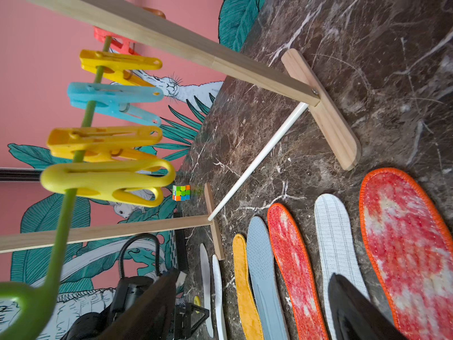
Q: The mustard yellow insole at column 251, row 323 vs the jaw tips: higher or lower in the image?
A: The mustard yellow insole at column 251, row 323 is lower in the image.
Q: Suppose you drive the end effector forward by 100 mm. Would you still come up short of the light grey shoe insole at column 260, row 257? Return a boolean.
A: True
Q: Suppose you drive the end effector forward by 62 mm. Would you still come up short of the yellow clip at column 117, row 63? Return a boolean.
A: True
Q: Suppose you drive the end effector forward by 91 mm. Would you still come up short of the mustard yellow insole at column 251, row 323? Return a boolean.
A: True
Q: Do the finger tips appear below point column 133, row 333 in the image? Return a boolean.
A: False.
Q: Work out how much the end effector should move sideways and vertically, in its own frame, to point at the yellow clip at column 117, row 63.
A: Aligning the claw with the yellow clip at column 117, row 63 in the gripper frame takes 11.0 cm to the left and 9.5 cm up.
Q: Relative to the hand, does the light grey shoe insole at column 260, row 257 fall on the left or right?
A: I'm going with right.
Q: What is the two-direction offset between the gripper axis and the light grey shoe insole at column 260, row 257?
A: To center the light grey shoe insole at column 260, row 257 on the tool axis, the gripper moves 2.0 cm to the right and 22.1 cm down.
